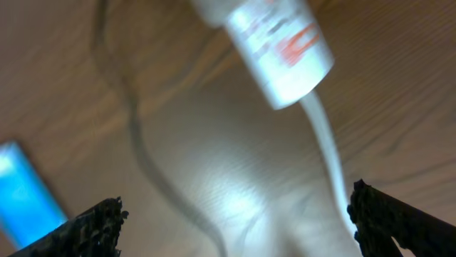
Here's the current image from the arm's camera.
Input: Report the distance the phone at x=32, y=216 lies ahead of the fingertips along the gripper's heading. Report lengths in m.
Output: around 0.144 m
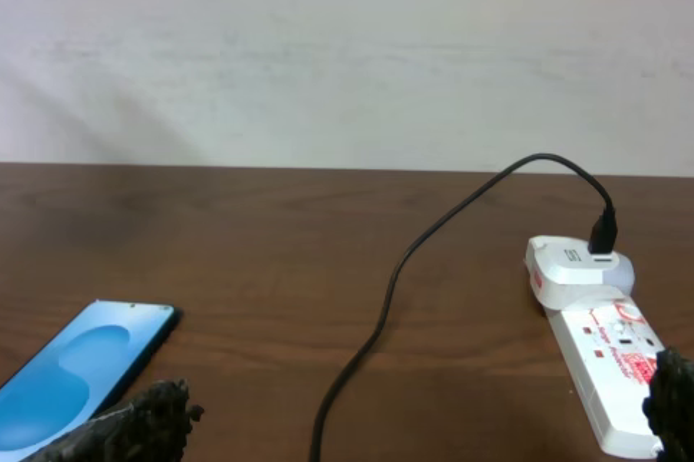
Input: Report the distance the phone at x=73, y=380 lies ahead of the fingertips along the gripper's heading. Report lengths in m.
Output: around 0.159 m
